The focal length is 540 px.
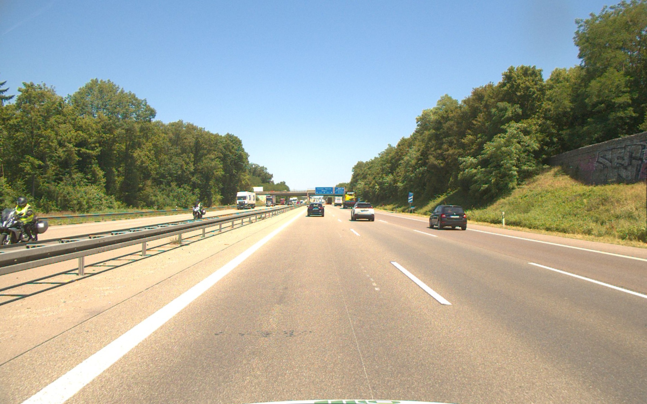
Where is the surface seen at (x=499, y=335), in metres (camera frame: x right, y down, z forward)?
(1.99, 1.52, 6.33)

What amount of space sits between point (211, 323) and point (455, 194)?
229 ft

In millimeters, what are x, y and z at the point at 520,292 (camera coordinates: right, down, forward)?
(3394, 1583, 9618)

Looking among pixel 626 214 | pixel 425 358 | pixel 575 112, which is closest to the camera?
pixel 425 358

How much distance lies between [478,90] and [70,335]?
68.7 metres

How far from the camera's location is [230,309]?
7.82 metres

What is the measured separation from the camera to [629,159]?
37.5 m

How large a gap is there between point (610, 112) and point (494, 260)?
39.1 meters

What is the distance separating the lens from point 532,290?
980cm

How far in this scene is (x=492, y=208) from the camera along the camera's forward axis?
167 feet

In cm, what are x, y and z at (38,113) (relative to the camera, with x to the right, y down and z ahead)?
(-4115, -1155, 7712)

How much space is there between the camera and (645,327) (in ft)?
22.9

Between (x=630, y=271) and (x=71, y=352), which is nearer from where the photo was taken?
(x=71, y=352)

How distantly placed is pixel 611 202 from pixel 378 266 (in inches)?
982

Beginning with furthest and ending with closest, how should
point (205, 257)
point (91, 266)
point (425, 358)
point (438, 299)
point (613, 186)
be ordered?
point (613, 186), point (205, 257), point (91, 266), point (438, 299), point (425, 358)

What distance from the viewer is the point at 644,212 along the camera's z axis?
1070 inches

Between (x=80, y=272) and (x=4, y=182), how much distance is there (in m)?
66.8

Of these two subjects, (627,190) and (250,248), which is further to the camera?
(627,190)

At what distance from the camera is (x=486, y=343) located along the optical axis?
19.8 ft

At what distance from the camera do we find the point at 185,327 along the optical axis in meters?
6.63

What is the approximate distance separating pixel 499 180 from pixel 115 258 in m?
45.5

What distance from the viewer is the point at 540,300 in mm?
8821

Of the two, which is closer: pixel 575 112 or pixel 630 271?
pixel 630 271
